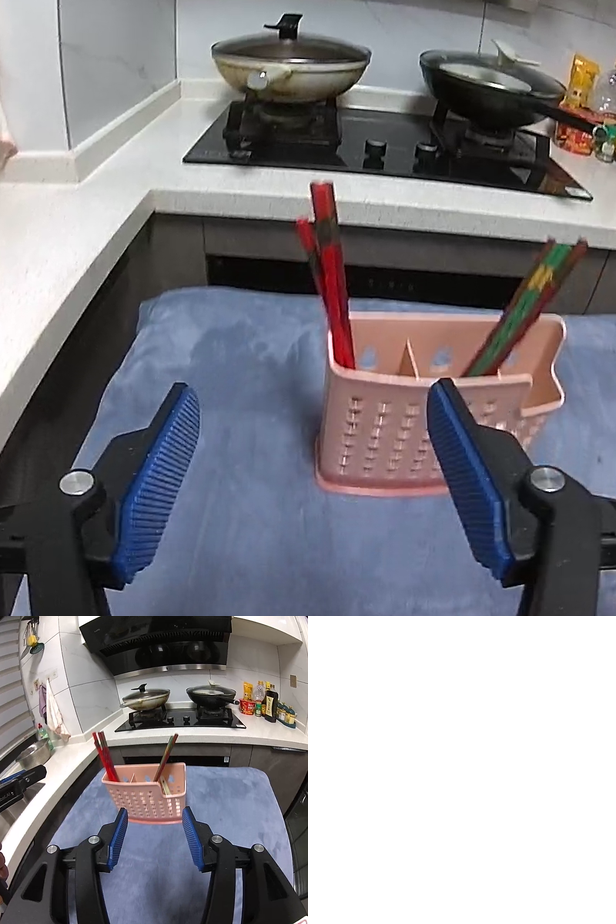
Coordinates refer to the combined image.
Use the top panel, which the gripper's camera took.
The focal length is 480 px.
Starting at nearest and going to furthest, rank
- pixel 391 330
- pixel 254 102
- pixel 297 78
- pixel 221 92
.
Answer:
pixel 391 330 < pixel 297 78 < pixel 254 102 < pixel 221 92

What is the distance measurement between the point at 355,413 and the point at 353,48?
0.789m

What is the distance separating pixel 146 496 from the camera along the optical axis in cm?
8.1

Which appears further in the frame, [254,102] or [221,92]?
[221,92]

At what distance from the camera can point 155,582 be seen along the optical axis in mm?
301

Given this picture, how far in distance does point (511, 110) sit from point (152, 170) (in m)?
0.663

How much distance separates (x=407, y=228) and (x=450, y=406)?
635 mm

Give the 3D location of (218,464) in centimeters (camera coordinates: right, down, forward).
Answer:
(-7.7, 13.7, 39.2)

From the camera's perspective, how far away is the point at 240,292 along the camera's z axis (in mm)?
582

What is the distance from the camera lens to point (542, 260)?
315 millimetres

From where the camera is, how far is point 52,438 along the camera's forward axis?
18.13 inches

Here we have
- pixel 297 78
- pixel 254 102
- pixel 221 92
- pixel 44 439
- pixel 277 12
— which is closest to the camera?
pixel 44 439

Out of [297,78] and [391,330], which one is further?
[297,78]

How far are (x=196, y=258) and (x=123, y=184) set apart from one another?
173mm

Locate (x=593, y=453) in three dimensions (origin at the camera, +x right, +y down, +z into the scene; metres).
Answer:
(0.286, 0.154, 0.401)

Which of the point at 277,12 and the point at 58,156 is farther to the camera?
the point at 277,12

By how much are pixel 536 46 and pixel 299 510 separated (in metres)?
1.217

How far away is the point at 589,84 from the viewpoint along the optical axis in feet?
3.301

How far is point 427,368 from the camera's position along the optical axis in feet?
1.209

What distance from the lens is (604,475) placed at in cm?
37.9

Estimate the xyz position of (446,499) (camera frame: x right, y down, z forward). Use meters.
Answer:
(0.118, 0.167, 0.372)

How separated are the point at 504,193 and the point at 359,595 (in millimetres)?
667

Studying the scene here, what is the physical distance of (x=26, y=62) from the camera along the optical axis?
22.16 inches
